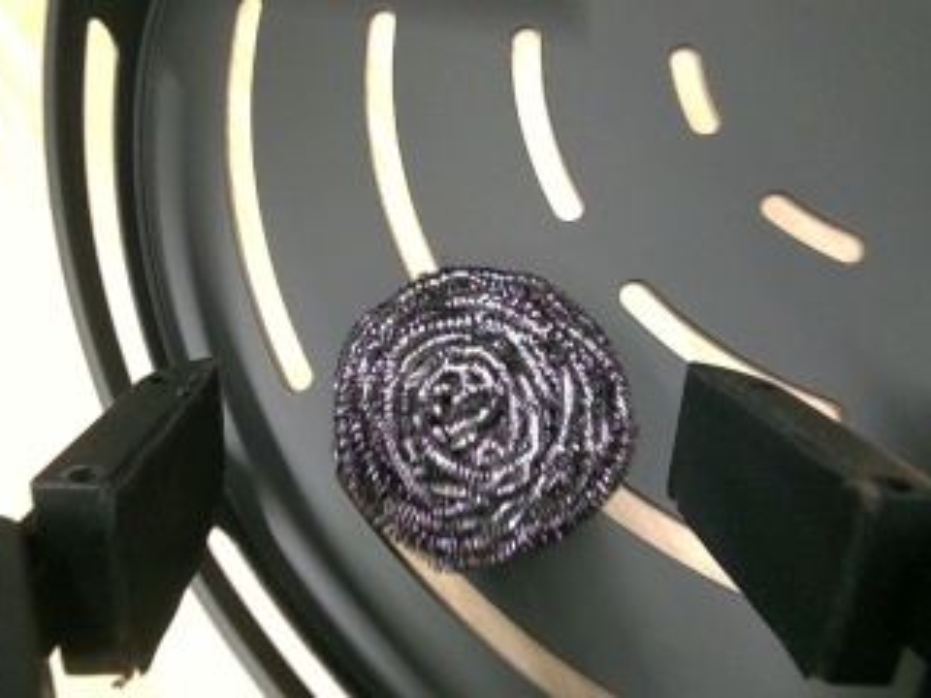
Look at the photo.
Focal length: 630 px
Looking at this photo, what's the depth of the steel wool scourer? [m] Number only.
0.114
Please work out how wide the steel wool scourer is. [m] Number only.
0.057
